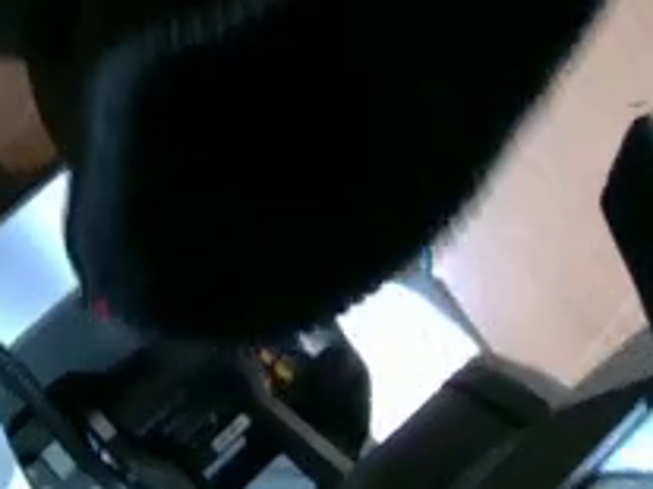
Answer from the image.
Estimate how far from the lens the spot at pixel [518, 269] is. ~142.2 cm
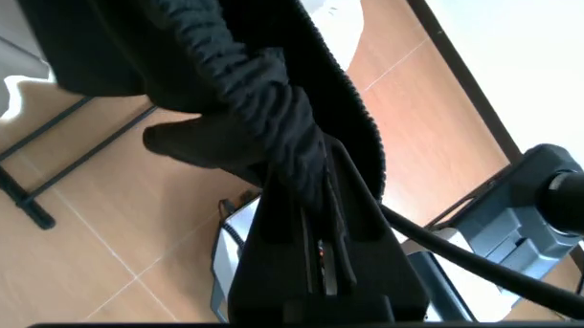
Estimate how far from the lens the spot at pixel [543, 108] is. ~138.4 cm
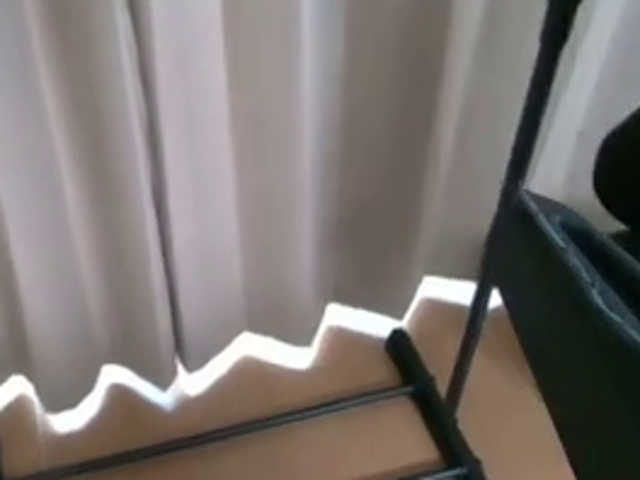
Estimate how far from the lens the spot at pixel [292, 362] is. ~147.4 cm
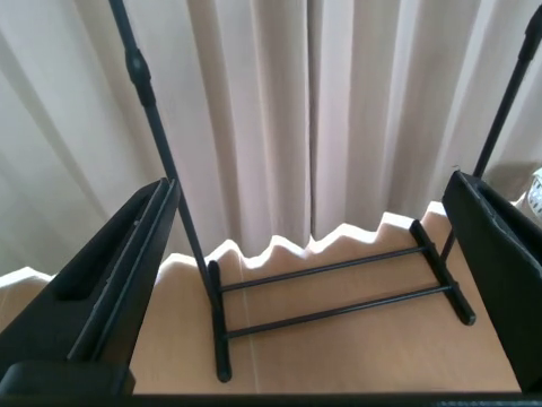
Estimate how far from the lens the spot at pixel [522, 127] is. ~117.6 cm
